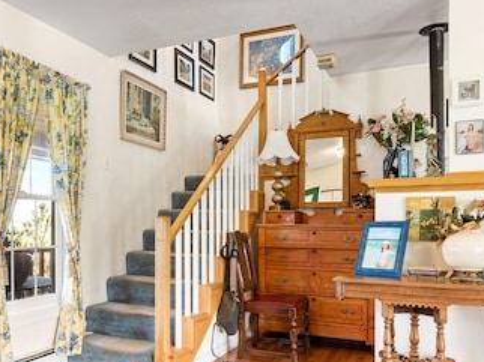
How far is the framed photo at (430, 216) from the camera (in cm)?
268.9
